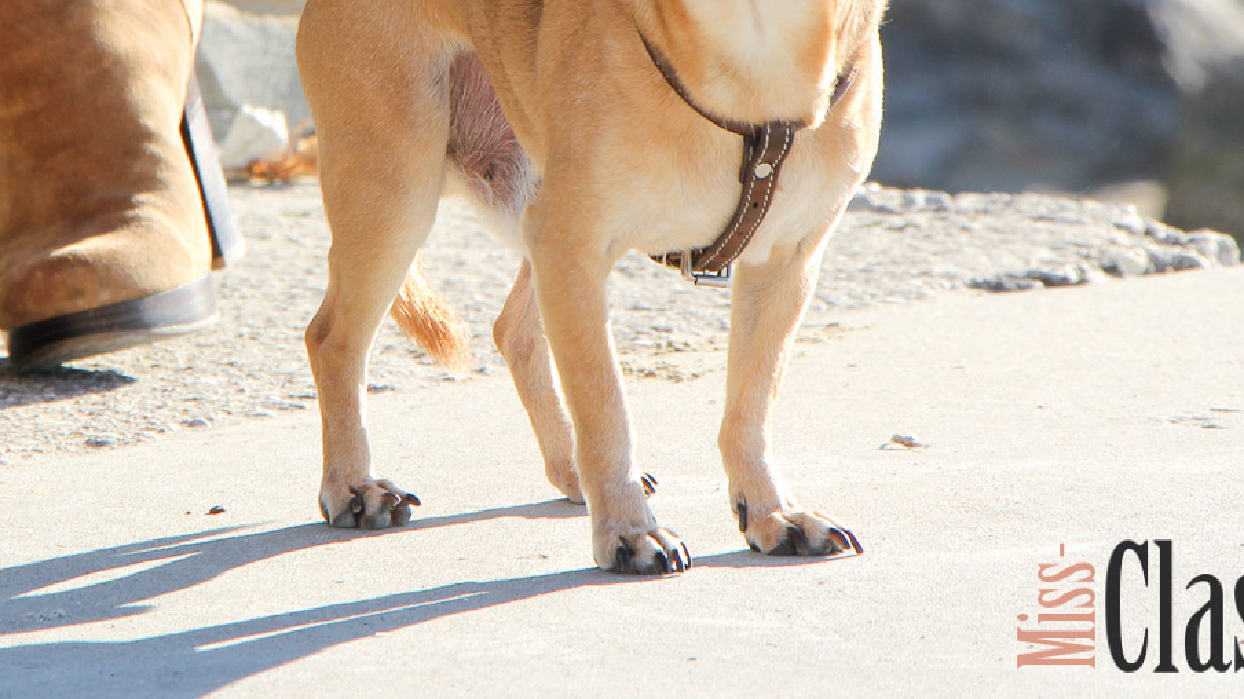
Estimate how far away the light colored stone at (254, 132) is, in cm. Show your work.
Edge pixels: (218, 142), (290, 142)
Real size: about 10.3 cm
Size in the image = 290 - 218 = 72 px
Focal length: about 4480 px
Depth = focal length * real size / size in the image = 4480 * 10.3 / 72 = 640.9 cm
